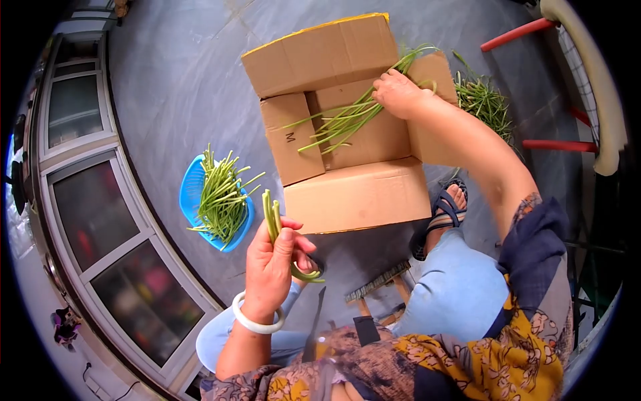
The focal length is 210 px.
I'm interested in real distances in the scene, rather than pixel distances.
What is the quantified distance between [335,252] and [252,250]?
1.498 ft

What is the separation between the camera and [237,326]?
0.220 meters

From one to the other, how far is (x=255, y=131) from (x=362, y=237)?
17.97 inches

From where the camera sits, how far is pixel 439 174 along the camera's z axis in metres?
0.491

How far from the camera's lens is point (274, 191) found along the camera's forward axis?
2.063 ft

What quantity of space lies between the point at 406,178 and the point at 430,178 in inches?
5.47

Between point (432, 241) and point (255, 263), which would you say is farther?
point (432, 241)

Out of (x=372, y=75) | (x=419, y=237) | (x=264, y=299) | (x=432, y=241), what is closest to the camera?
(x=264, y=299)

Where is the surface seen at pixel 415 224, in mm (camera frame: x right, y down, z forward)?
(286, 84, 552)

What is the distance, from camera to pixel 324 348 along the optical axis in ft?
0.818

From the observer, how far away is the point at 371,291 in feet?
2.076

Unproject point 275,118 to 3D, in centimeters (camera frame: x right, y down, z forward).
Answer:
(-10.2, -18.3, 45.8)

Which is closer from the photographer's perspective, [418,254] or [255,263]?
[255,263]

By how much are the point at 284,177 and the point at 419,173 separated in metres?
0.316

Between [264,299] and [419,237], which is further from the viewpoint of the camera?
[419,237]

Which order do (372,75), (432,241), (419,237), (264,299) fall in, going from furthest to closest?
(419,237) > (432,241) > (372,75) > (264,299)

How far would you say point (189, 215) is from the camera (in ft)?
2.072

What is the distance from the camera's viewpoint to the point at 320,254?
2.161 feet

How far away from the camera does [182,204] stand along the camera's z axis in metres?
0.610

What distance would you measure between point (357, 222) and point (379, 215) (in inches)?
1.98

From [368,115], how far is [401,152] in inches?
4.99

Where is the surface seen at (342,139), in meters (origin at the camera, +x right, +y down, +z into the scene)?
(0.061, -0.146, 0.515)

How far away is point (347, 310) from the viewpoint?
707mm
